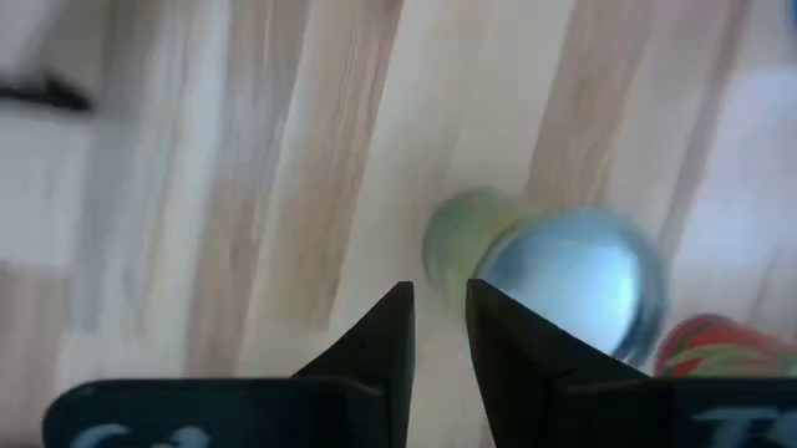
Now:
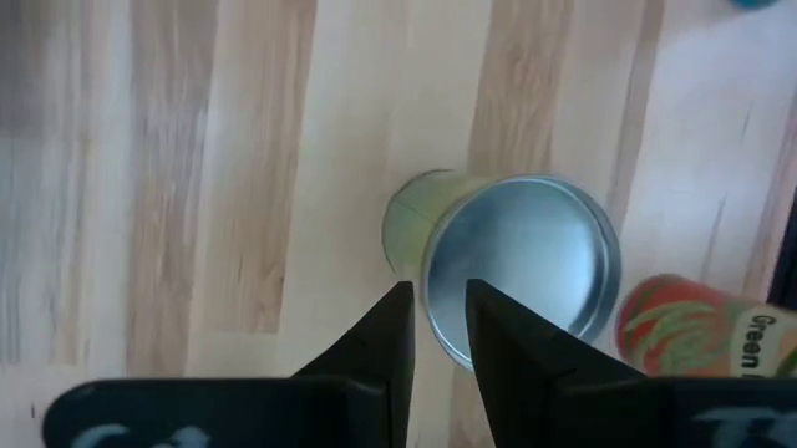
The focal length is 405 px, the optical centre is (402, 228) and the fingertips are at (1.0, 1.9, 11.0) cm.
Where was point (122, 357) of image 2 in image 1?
[184, 339]
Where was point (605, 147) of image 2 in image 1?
[663, 182]
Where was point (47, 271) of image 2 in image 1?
[128, 256]
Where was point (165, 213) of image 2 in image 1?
[237, 205]
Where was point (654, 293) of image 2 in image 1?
[699, 332]
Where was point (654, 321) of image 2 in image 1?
[698, 360]
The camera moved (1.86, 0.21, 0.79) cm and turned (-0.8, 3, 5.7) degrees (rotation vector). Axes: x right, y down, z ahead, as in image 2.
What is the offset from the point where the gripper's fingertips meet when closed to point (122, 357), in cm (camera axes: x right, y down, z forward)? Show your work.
Match in image 1: (184, 339)
Lens distortion: small
With the camera's turn undone = (184, 339) rotated by (0.8, -3, -5.7) degrees = (169, 359)
Disparity in x = 169 - 122 = 47 px
Pixels from centre = 169 - 402 = -233 px
Depth = (focal length * move right - pixels from centre * move ahead) / disparity = (405 * 1.86 - (-233) * 0.79) / 47 = (753.3 - (-184.07)) / 47 = 937.37 / 47 = 19.9 cm
Right of the camera ≈ -13.9 cm
Down from the camera ≈ 6.4 cm
Offset = (right, down, depth) - fingertips = (-13.9, 6.4, 19.9) - (1.0, 1.9, 11.0) = (-14.9, 4.5, 8.9) cm
Would closing now pinch that exact spot? no
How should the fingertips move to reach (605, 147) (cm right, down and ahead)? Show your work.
Match in image 1: (663, 182)
Lens distortion: small
With the camera's turn undone = (663, 182) rotated by (0.8, -3, -5.7) degrees = (629, 154)
Disparity in x = 629 - 605 = 24 px
Pixels from centre = 629 - 402 = 227 px
Depth = (focal length * move right - pixels from centre * move ahead) / disparity = (405 * 1.86 - 227 * 0.79) / 24 = (753.3 - 179.33) / 24 = 573.97 / 24 = 23.9 cm
Right of the camera = (x - centre x) * depth / focal length = (605 - 402) * 23.9 / 405 = 12.0 cm
Down from the camera = (y - centre y) * depth / focal length = (147 - 228) * 23.9 / 405 = -4.8 cm
Offset = (right, down, depth) - fingertips = (12.0, -4.8, 23.9) - (1.0, 1.9, 11.0) = (11.0, -6.7, 12.9) cm
Would closing now pinch that exact spot? no
